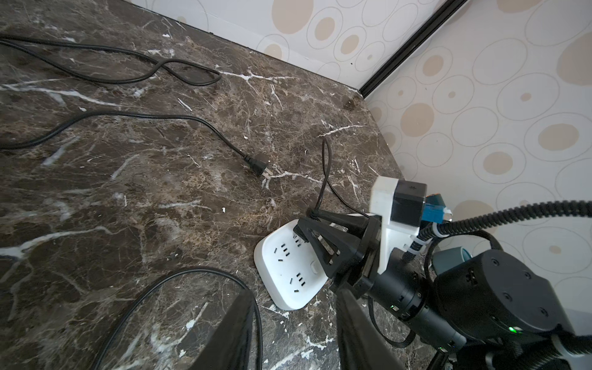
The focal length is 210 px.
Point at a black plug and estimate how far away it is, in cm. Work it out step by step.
Position in the image: (257, 165)
Opposite edges: (249, 156), (269, 178)
Apparent size = sqrt((269 - 249)^2 + (178 - 156)^2) = 30 px
True size: about 5.1 cm
Distance = focal length * true size / apparent size = 210 * 5.1 / 30 = 35.7 cm
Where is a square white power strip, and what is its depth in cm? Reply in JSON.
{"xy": [286, 261], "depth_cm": 28.2}
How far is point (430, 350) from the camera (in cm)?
41.1
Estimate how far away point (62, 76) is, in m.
0.249
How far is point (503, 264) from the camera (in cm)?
17.7
